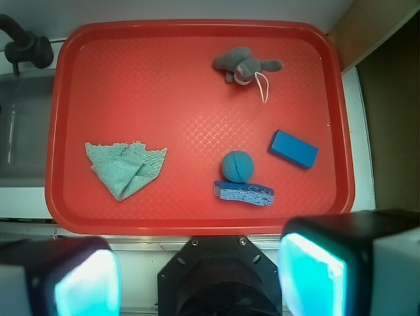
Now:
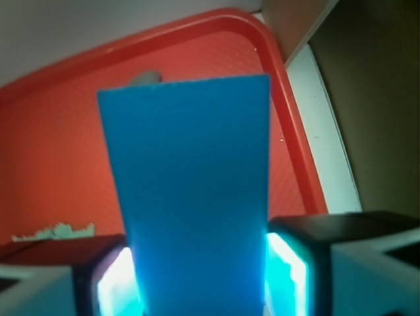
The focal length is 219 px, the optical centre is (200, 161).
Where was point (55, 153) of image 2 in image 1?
[150, 87]
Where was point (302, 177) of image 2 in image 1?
[338, 154]
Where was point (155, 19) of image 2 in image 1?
[259, 15]
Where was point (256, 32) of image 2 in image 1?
[325, 46]
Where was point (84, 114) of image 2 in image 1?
[184, 64]
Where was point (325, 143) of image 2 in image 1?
[356, 138]
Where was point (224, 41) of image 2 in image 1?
[300, 46]
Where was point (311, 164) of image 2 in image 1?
[347, 145]
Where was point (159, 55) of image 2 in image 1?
[252, 41]
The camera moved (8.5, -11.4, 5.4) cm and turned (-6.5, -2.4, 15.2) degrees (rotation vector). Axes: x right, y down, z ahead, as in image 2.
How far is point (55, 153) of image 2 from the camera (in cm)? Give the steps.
Match in image 1: (150, 87)
Lens distortion: too large to triangulate
Estimated depth: about 25.6 cm
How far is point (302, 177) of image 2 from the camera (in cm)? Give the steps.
Match in image 1: (338, 154)
Lens distortion: too large to triangulate
Estimated depth: about 23.8 cm
